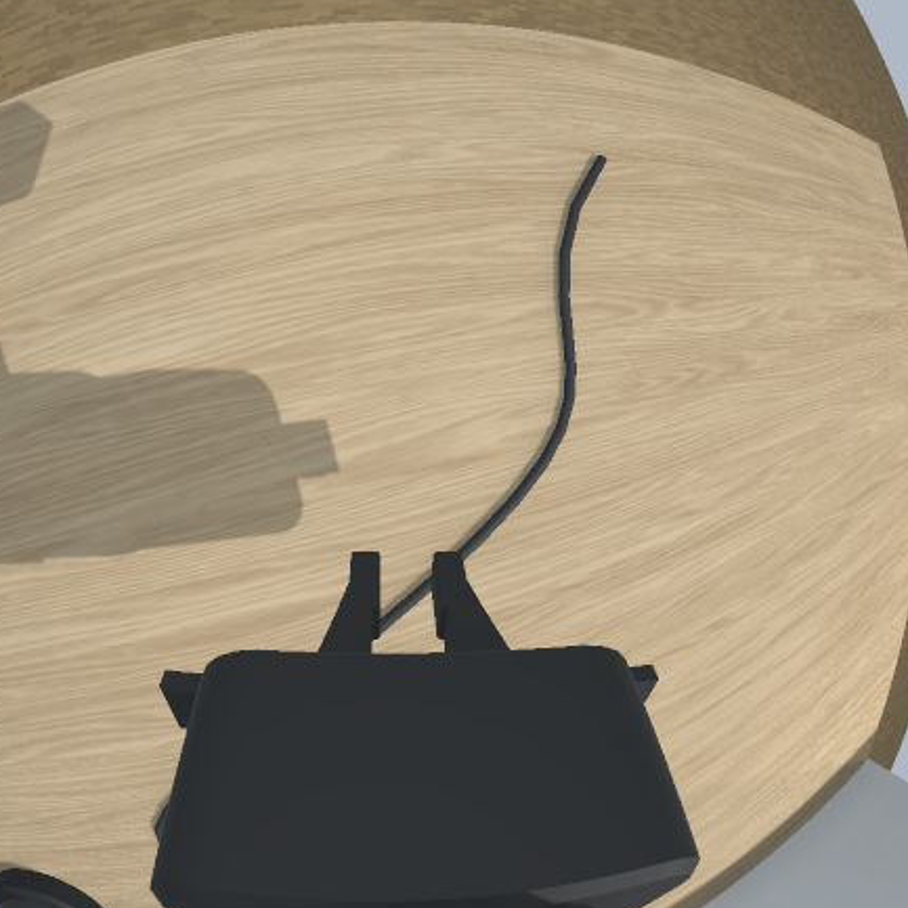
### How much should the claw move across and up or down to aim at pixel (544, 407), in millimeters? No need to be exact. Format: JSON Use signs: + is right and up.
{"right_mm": 70, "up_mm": 15}

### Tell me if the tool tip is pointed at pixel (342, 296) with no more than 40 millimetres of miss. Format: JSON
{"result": false}

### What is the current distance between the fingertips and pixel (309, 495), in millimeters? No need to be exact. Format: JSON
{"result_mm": 70}

